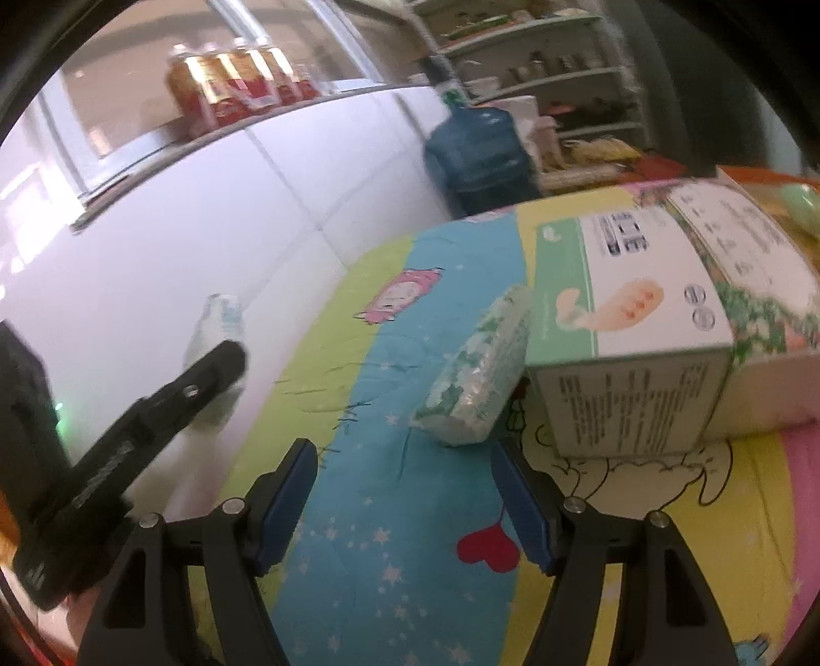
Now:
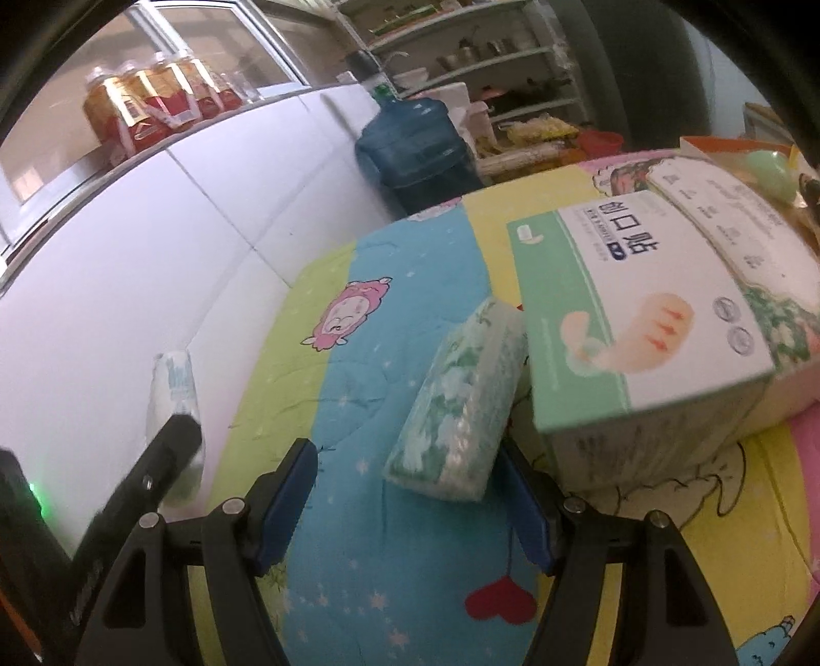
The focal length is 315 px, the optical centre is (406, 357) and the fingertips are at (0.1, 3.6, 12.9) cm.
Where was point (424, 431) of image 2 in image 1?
[446, 377]
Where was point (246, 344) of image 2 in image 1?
[300, 314]
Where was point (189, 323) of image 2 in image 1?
[251, 287]
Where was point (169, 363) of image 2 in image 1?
[224, 302]
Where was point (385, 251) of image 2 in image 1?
[441, 245]
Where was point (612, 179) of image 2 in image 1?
[641, 197]
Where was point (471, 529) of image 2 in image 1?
[475, 481]
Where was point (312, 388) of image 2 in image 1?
[358, 354]
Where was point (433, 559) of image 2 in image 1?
[438, 500]
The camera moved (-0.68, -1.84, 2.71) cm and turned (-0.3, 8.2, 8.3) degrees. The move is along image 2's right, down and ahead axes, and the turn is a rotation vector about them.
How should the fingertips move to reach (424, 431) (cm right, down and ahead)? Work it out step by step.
Same point in image 1: (446, 377)
Lens distortion: small
Corrected for the turn = (446, 377) rotated by (0.3, -8.2, -8.3) degrees = (403, 373)
Shift in y = 373 - 431 = -58 px
Pixels from centre = 373 - 357 = 16 px
Depth = (focal length · move down - pixels from centre · move ahead) / shift = (315 · (-1.84) - 16 · 2.71) / (-58) = (-579.6 - 43.36) / (-58) = -622.96 / (-58) = 10.7 cm
Right of the camera = (x - centre x) · depth / focal length = (424 - 406) · 10.7 / 315 = 0.6 cm
Down from the camera = (y - centre y) · depth / focal length = (431 - 357) · 10.7 / 315 = 2.5 cm
Offset = (right, down, depth) - fingertips = (0.6, 2.5, 10.7) - (0.1, 3.6, 12.9) = (0.5, -1.1, -2.2) cm
Between the fingers? maybe
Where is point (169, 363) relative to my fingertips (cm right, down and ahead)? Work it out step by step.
Same point in image 1: (224, 302)
Lens distortion: too large to triangulate
Depth ≈ 13.5 cm
Right of the camera ≈ -12.9 cm
Down from the camera ≈ 0.4 cm
Offset = (right, down, depth) - fingertips = (-12.9, 0.4, 13.5) - (0.1, 3.6, 12.9) = (-13.0, -3.2, 0.6) cm
Between the fingers? no
